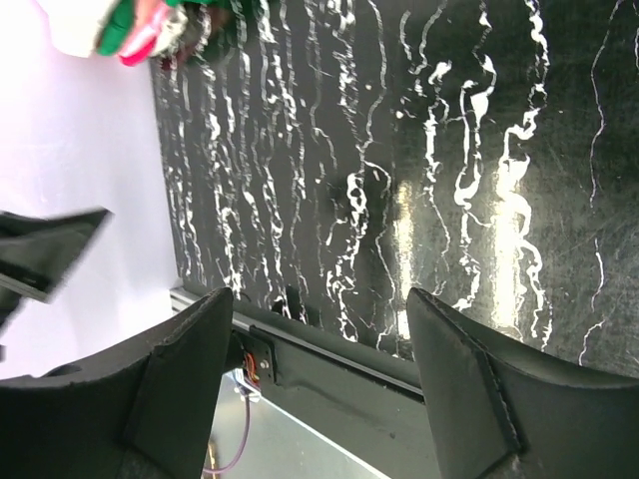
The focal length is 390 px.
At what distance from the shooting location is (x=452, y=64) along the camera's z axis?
329mm

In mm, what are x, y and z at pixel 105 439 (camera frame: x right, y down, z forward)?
(-35, 32, 63)

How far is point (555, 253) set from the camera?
29.6 cm

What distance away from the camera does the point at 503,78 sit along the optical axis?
0.988 feet

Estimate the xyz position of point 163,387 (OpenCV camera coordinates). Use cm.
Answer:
(-3.5, 3.1, 8.5)

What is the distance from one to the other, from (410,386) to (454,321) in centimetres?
35.6

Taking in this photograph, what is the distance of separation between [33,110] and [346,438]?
2.510ft

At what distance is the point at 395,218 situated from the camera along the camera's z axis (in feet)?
1.316

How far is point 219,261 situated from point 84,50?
447mm

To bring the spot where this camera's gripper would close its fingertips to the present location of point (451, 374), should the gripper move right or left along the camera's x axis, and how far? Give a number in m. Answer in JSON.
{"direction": "right", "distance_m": 0.035}

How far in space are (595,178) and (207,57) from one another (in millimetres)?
564

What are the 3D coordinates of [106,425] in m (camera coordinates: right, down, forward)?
(-0.035, 0.029, 0.063)

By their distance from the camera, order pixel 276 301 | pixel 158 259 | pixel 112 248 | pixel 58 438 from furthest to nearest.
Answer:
pixel 158 259 → pixel 112 248 → pixel 276 301 → pixel 58 438

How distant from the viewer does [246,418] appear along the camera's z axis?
73.0 cm

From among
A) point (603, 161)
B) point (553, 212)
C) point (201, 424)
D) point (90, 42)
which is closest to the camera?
point (201, 424)

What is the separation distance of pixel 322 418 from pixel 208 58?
57.1cm

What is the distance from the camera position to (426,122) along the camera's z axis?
0.356 metres

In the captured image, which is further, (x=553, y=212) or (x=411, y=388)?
(x=411, y=388)

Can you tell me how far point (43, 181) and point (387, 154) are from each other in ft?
2.189

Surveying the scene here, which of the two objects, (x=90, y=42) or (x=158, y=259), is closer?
(x=90, y=42)

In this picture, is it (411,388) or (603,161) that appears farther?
(411,388)

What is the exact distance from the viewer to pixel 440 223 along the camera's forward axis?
364 mm

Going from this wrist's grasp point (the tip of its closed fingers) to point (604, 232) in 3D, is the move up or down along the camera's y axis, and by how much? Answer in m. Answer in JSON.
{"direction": "up", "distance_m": 0.028}

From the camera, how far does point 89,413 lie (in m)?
0.058

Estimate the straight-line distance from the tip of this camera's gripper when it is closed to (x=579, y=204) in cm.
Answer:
23.2

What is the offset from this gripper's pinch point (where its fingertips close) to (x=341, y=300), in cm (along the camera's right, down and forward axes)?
(2.5, 5.1, 33.4)

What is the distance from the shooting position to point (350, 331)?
48.1 centimetres
